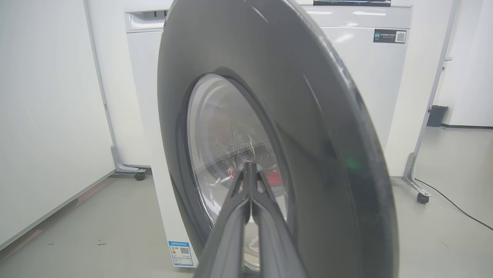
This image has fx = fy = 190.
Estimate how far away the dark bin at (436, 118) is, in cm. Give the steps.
Actual size: about 23.6 cm
Edge pixels: (435, 126), (439, 105)
Size in the image = sqrt((439 - 435)^2 + (126 - 105)^2) = 21 px
Depth = focal length * actual size / size in the image = 190 * 23.6 / 21 = 213.5 cm
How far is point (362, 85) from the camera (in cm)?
37.9
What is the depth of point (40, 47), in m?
0.629
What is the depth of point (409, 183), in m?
1.010
